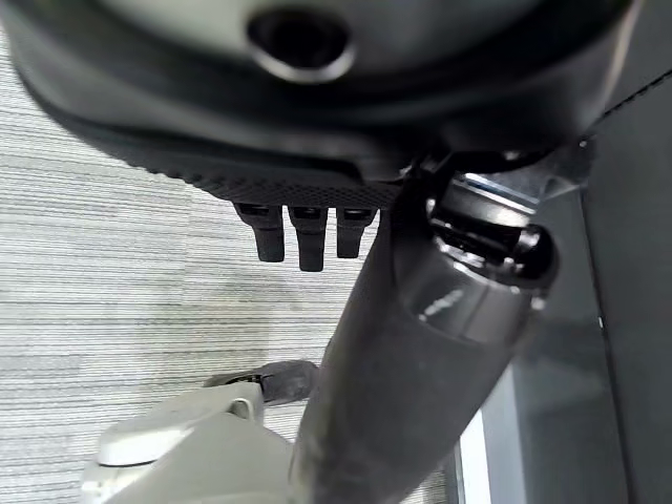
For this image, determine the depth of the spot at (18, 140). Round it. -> 55 cm
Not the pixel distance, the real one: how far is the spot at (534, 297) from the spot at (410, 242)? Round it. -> 3 cm
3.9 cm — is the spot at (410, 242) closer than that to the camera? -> no
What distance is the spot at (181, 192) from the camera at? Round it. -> 58 cm
